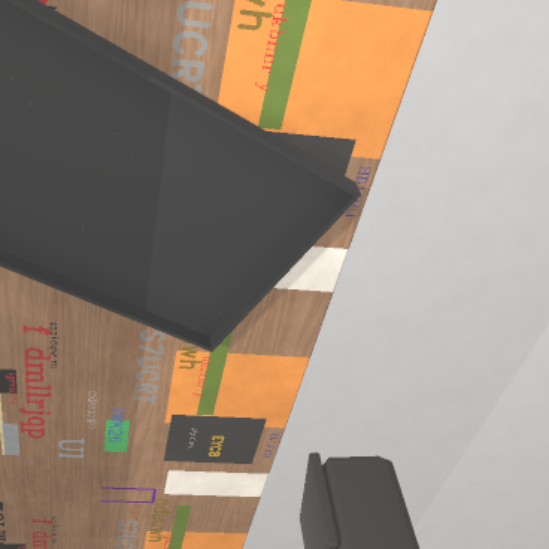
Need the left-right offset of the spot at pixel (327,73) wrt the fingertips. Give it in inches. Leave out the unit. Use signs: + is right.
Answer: 4.0
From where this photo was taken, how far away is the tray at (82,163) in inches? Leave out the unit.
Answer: 16.6
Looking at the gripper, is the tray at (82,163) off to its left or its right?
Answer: left
